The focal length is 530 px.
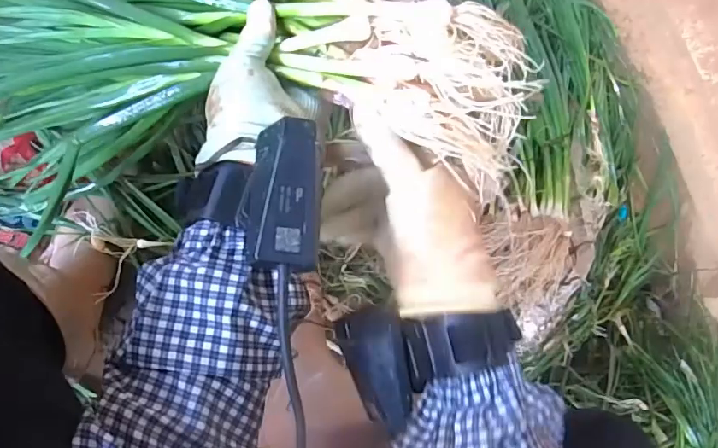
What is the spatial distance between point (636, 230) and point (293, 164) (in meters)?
1.071

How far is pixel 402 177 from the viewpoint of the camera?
0.292 metres

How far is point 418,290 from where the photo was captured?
0.287 meters

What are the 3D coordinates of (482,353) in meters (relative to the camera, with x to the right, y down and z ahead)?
(0.067, 0.068, 0.272)

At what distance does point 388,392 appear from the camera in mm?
278

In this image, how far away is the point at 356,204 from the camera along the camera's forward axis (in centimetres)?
31.9

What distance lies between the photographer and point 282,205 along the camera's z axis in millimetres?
238

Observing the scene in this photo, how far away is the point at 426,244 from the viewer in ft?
0.942

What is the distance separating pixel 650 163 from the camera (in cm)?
114.8

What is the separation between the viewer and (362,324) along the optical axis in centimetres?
28.0

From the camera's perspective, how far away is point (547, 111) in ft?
2.609

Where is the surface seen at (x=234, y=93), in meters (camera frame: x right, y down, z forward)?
(-0.069, -0.077, 0.291)

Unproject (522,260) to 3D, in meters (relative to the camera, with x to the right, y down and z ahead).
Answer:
(0.220, 0.043, 0.686)
